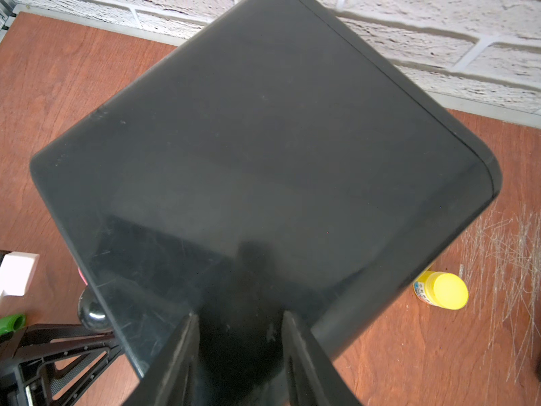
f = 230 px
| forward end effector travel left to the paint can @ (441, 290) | 110 millimeters. |
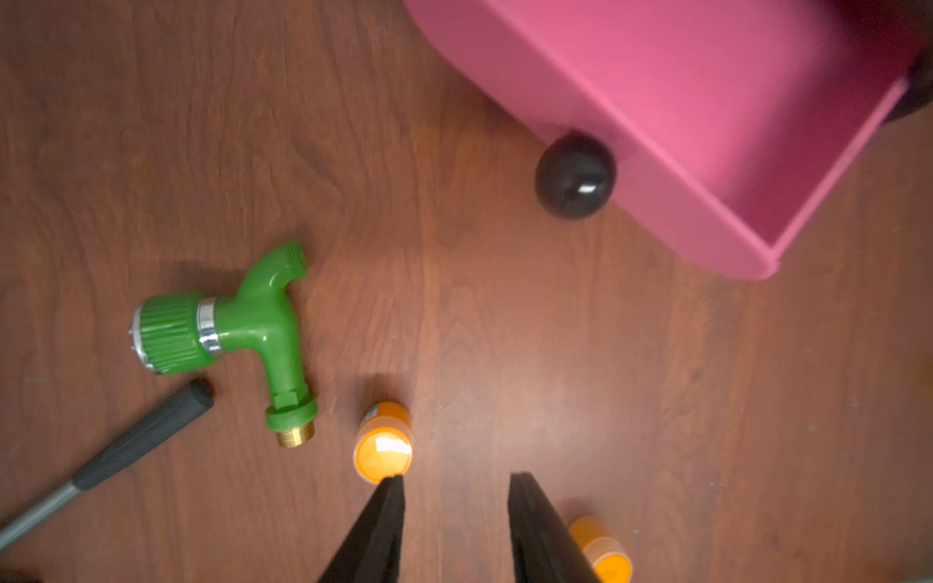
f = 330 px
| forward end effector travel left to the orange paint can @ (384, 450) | 66 millimeters. |
